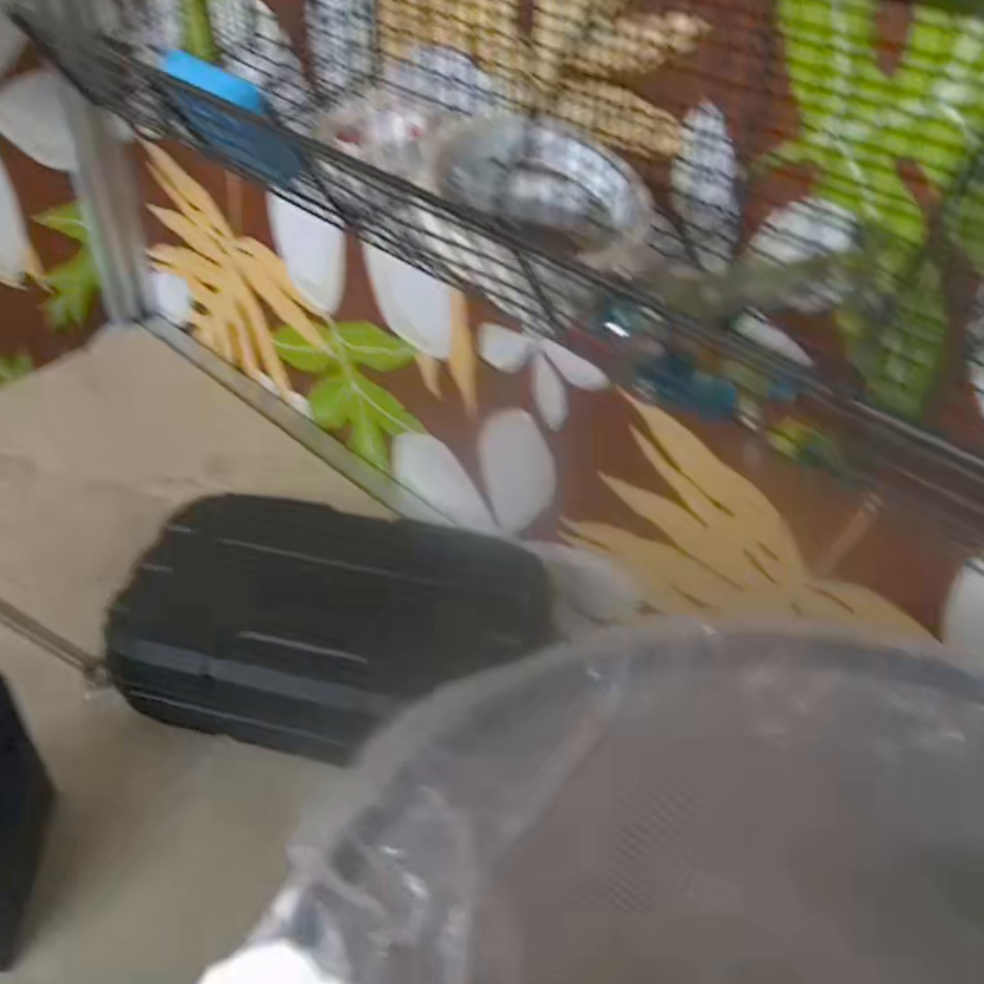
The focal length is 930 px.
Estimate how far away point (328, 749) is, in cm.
51.3
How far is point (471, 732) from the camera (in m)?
0.223
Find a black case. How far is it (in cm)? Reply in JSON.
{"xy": [292, 620], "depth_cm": 52.1}
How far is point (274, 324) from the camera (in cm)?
77.1
